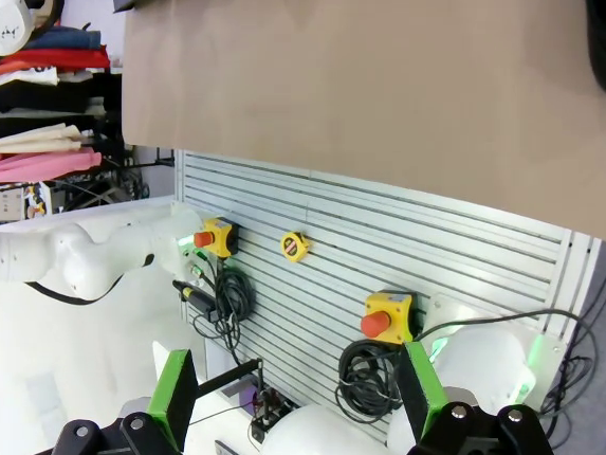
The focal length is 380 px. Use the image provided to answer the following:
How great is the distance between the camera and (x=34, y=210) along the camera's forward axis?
271.2 cm

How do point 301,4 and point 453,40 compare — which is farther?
point 301,4

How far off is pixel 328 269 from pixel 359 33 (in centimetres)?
45.5

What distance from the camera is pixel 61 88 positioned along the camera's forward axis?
150.0 centimetres

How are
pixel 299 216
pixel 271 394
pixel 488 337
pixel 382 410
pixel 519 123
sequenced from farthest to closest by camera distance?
pixel 271 394 → pixel 299 216 → pixel 382 410 → pixel 488 337 → pixel 519 123

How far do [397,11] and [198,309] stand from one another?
0.939 meters

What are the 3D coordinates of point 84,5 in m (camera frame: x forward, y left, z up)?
(3.840, 2.805, 2.939)

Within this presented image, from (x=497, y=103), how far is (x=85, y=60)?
1848 millimetres

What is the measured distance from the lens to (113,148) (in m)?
2.893

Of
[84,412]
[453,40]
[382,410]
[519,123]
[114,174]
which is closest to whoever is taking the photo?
[519,123]

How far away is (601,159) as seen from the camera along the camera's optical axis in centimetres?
30.3

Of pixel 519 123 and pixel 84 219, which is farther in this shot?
pixel 84 219

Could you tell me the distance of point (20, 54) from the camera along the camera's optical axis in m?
1.273

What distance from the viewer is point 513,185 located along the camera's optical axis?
1.240ft

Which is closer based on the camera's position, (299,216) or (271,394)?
(299,216)

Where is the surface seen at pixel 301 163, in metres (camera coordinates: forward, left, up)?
(0.580, 0.001, 0.097)

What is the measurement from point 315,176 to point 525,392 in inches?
21.19

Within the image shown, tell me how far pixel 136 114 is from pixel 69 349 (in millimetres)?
1490

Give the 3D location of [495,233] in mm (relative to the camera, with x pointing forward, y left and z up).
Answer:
(525, -287, -6)

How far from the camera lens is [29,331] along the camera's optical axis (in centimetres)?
153.6

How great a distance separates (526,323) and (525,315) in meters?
0.016

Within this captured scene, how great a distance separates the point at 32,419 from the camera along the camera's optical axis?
1.571 meters

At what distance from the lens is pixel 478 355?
0.476 m
